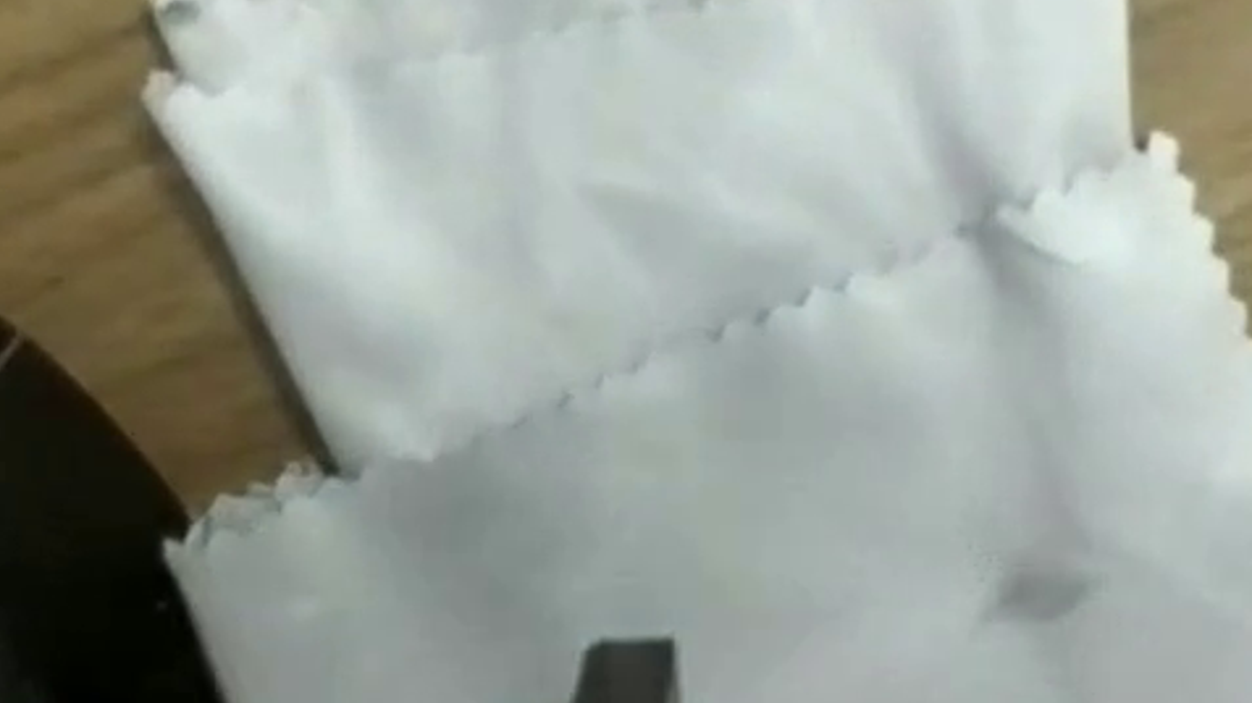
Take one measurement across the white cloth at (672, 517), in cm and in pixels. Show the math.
Physical span: about 10.7 cm
Endpoints: (224, 691), (1237, 298)
Span in pixels = sqrt((1237 - 224)^2 + (691 - 298)^2) = 1087 px
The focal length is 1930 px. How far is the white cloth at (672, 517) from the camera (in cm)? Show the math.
Distance from the camera = focal length * physical span / span in pixels = 1930 * 10.7 / 1087 = 19.0 cm
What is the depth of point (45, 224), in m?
0.194
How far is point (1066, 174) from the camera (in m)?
0.188
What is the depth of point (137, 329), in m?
0.196
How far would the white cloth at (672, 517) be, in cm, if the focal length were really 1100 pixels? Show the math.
Distance from the camera = focal length * physical span / span in pixels = 1100 * 10.7 / 1087 = 10.8 cm
